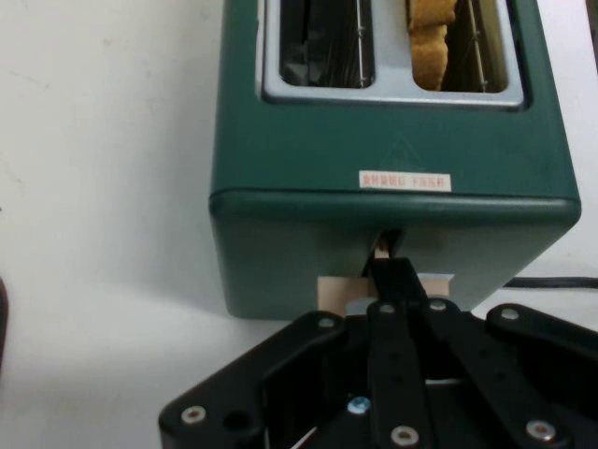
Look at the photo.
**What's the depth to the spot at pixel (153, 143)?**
The spot at pixel (153, 143) sits 0.365 m from the camera.

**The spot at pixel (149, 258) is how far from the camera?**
From the look of it, the spot at pixel (149, 258) is 0.333 m from the camera.

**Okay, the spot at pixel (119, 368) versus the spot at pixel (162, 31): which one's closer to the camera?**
Out of the spot at pixel (119, 368) and the spot at pixel (162, 31), closest to the camera is the spot at pixel (119, 368).

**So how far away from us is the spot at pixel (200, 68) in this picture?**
The spot at pixel (200, 68) appears at a camera distance of 0.391 m.

